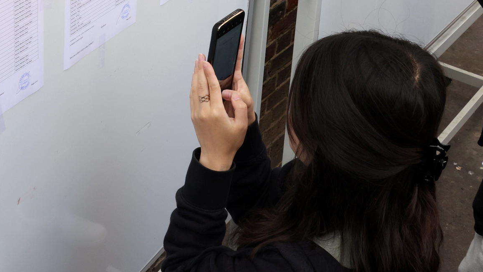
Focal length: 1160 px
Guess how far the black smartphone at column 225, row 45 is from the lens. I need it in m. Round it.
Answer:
about 1.9 m
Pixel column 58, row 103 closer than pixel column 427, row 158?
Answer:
no
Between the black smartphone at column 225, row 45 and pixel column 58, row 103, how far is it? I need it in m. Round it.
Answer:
about 0.3 m
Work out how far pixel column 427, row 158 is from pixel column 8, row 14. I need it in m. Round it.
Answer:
about 0.6 m
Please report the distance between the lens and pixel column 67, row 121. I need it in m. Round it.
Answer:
about 1.9 m
